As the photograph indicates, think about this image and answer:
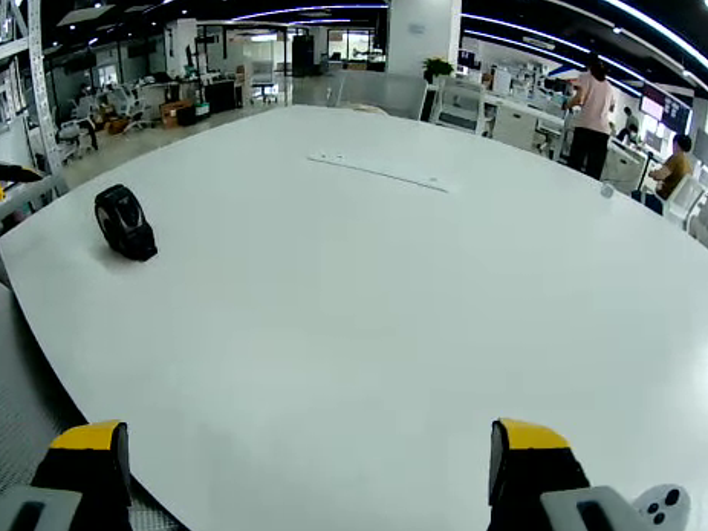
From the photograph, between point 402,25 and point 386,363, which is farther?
point 402,25

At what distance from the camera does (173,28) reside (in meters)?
4.115

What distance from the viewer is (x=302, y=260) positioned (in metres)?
0.373

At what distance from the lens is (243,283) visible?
0.332 m

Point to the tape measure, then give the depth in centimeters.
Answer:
(126,222), 31.9 centimeters

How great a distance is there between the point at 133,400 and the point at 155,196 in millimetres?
414

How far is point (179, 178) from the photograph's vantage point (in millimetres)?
560

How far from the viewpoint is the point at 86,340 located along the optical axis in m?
0.238

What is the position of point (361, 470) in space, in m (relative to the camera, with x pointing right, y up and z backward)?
(0.010, -0.141, -0.192)

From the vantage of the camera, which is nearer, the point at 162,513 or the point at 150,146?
the point at 162,513

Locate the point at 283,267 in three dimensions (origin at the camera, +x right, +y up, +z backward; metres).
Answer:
(-0.079, -0.002, -0.360)

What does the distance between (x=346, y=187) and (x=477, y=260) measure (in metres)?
0.259

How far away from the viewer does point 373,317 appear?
1.021ft

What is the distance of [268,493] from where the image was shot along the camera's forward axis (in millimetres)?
170

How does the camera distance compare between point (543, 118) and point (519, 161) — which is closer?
point (519, 161)

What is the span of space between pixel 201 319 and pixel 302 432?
15.2 centimetres

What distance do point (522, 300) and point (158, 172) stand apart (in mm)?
711

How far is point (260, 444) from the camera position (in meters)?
0.198
